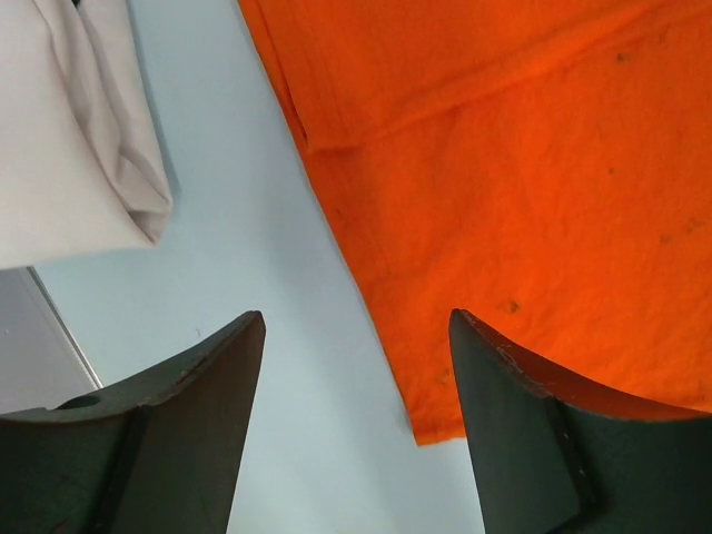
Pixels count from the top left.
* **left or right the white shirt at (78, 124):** Left.
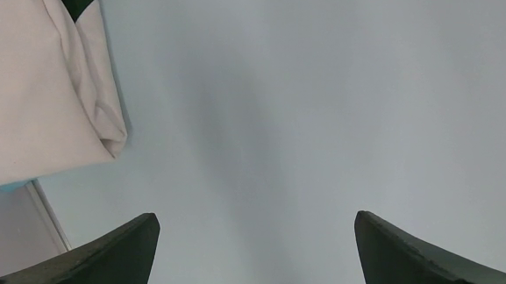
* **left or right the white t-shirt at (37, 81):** Left.
